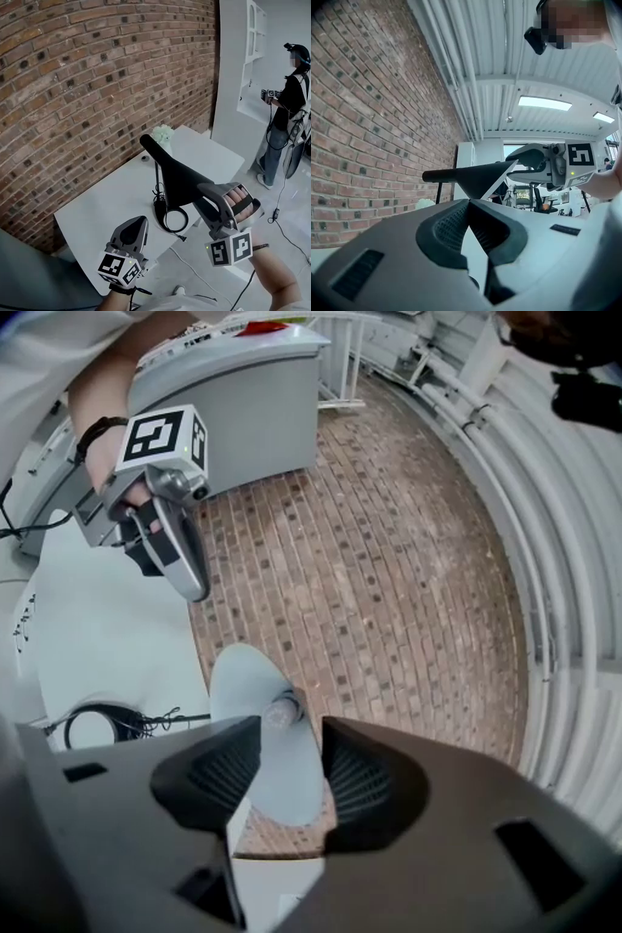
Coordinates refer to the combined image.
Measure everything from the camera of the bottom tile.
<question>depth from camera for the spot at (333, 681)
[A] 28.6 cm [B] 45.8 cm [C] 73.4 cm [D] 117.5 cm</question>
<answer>[C]</answer>
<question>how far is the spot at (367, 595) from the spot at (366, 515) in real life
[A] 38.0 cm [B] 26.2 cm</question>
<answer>[A]</answer>
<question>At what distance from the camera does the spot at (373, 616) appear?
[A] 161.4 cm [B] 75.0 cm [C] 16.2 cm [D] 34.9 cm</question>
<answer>[B]</answer>
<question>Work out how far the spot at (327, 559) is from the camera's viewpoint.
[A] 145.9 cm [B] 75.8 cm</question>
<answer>[B]</answer>
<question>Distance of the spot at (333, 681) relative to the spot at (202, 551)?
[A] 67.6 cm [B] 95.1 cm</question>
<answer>[A]</answer>
